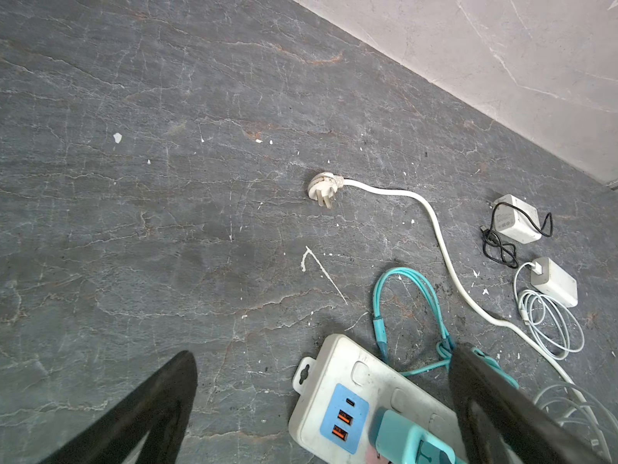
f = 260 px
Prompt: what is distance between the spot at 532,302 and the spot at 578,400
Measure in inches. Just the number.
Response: 4.9

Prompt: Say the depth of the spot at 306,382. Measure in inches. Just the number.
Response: 8.7

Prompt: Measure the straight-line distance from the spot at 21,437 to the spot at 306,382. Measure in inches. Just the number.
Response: 7.0

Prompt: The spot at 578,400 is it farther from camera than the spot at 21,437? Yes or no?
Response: yes

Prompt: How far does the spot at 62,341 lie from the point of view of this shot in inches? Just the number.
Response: 7.6

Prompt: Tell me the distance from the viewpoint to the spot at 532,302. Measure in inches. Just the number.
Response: 13.9

